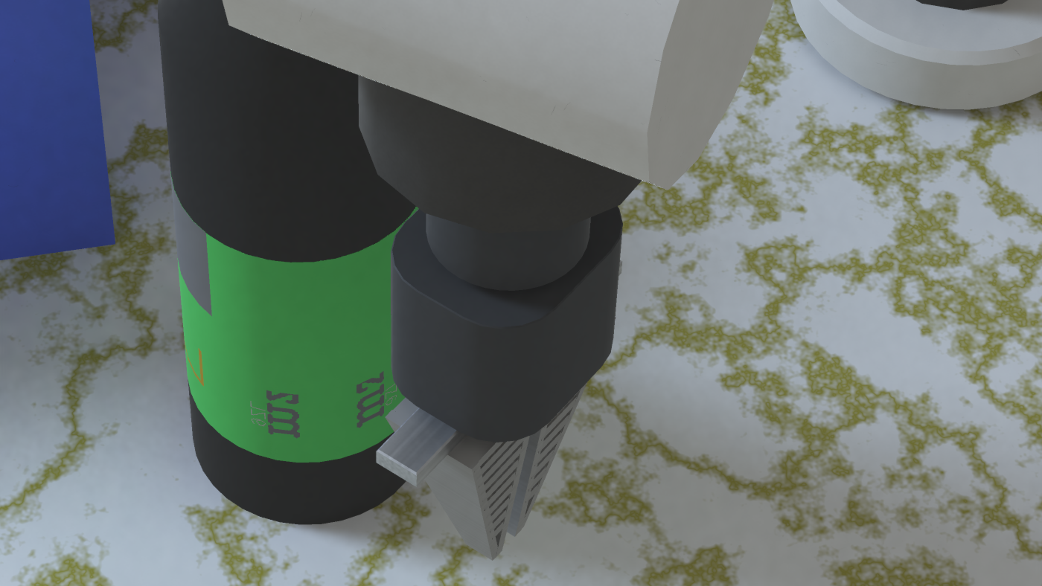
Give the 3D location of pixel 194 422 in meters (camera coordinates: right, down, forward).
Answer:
(-0.121, 0.048, 1.169)

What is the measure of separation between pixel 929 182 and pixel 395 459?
499mm

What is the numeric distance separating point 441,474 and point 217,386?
27.1cm

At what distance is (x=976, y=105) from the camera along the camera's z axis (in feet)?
4.272

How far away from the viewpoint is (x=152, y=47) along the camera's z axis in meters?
1.315

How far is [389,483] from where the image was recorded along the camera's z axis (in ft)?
3.844

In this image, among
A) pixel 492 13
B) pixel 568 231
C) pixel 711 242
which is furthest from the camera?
pixel 711 242

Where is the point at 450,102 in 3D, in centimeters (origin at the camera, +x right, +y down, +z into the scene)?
(-1.6, -4.4, 72.4)

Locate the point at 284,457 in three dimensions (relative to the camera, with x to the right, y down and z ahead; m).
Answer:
(-0.085, 0.059, 1.137)

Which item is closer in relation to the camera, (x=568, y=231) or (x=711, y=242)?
(x=568, y=231)

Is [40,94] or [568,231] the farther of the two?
[40,94]

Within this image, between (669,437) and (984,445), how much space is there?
0.393 ft

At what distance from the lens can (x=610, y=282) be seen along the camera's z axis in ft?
2.729

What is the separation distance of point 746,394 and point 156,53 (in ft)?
0.959

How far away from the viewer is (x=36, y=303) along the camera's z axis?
1.230 m

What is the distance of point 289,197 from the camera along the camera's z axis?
1022mm

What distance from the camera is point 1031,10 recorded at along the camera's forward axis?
129.6 cm

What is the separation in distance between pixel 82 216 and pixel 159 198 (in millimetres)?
42

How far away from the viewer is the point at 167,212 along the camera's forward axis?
1.260 m

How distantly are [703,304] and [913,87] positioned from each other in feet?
0.452

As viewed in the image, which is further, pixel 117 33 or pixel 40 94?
pixel 117 33

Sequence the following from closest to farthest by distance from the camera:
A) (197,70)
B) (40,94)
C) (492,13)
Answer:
(492,13) → (197,70) → (40,94)

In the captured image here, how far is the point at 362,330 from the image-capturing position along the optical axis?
3.566ft
